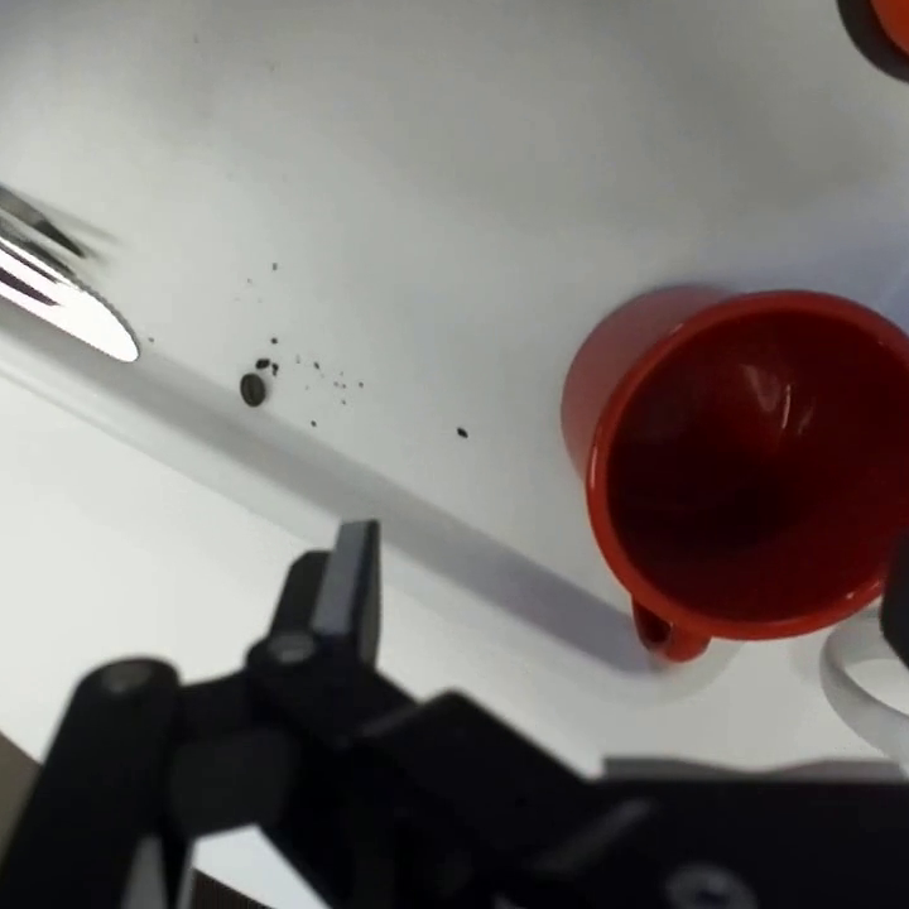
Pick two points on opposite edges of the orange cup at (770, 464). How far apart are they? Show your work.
Physical size ≈ 8.4 cm
Edges: (770, 293), (770, 638)
Size in pixels = 638 − 293 = 345 px
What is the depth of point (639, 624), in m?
0.318
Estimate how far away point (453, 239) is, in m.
0.290
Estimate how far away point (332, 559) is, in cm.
13.9
